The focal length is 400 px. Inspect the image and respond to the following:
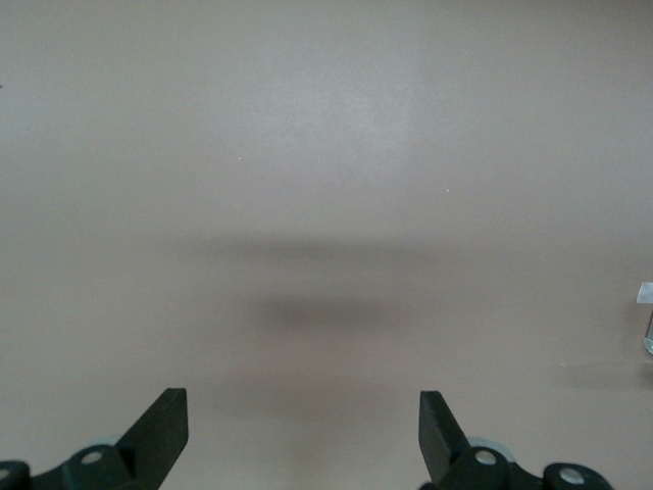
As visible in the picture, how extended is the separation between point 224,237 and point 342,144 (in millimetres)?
198

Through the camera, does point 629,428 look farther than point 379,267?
Yes

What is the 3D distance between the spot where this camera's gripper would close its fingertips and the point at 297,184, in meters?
0.385

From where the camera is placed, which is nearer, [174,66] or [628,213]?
[174,66]

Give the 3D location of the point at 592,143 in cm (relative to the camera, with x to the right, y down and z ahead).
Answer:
(34.0, -13.7, 50.8)

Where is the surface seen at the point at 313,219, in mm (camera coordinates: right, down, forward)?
(-21, -39, 528)

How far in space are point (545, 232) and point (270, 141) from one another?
0.385m

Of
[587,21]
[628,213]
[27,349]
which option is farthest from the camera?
[27,349]

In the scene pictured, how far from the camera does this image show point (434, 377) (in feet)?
1.879

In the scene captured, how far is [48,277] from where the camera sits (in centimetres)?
54.4

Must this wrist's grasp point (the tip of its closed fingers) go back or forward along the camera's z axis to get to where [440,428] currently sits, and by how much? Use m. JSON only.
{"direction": "back", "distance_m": 0.043}

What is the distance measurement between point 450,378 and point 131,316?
465 millimetres

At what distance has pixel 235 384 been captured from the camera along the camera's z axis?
575 millimetres

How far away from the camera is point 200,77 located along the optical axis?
493mm

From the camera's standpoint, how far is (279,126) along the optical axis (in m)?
0.504

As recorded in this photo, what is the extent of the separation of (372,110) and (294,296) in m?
0.267

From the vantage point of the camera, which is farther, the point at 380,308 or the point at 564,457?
the point at 564,457

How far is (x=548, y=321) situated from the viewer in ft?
1.823

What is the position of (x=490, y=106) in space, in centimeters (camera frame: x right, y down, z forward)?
(20.4, -18.1, 49.9)

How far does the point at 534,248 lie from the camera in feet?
1.756

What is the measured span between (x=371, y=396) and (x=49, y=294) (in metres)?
0.480

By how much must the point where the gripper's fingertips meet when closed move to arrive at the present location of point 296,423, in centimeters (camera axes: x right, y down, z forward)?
(-3.9, 19.7, 42.3)

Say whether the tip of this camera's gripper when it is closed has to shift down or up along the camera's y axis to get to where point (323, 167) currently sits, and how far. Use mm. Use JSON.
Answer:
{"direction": "up", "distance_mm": 168}

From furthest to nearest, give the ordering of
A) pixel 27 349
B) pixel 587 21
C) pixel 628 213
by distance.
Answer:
1. pixel 27 349
2. pixel 628 213
3. pixel 587 21

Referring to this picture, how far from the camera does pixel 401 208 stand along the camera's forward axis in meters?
0.525

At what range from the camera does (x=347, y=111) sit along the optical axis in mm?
501

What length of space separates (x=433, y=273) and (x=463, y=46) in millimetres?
290
